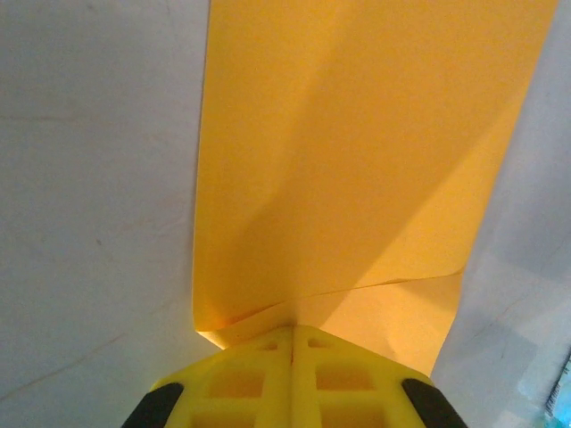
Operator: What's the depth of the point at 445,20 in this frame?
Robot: 3.4 in
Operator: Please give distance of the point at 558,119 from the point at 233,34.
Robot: 5.3 in
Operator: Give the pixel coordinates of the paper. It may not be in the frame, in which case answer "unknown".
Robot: 357,160
